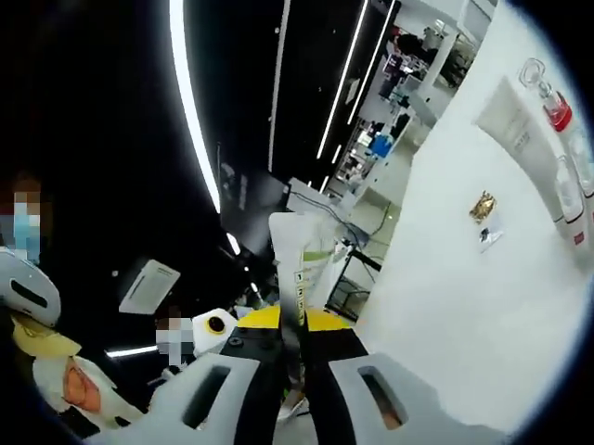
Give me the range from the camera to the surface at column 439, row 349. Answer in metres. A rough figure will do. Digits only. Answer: 0.2
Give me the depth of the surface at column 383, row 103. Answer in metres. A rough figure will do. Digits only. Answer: 4.5
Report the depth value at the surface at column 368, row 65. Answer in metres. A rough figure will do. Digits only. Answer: 4.0
